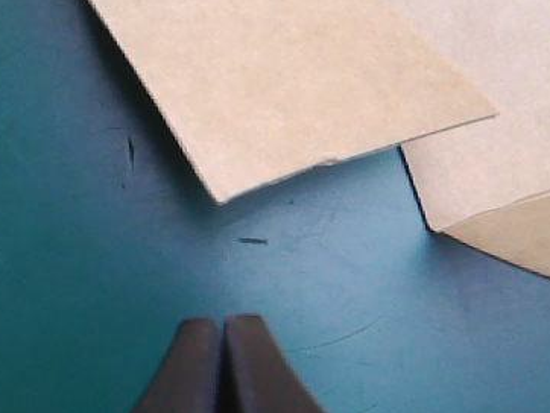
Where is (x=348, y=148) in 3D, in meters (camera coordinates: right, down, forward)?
(0.020, -0.016, 0.208)

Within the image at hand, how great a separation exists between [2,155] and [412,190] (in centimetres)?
13.6

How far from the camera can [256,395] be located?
9.2 centimetres

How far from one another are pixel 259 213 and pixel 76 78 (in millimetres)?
75

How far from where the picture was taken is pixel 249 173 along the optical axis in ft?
0.635

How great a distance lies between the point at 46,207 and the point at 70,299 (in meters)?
0.031

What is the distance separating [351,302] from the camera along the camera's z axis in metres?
0.250

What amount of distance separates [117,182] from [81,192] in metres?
0.012

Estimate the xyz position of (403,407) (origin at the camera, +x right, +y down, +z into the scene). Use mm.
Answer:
(41, 65, 251)

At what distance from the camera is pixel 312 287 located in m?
0.249

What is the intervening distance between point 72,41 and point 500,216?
15.2 cm

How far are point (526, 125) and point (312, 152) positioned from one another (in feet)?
0.314

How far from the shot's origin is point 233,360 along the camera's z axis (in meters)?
0.101

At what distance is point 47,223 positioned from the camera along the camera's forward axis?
0.238 meters

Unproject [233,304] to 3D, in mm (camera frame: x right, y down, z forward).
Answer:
(-14, 32, 245)

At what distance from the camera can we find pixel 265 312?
24.6cm

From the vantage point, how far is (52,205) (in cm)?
23.8

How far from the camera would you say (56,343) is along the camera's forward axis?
9.30 inches
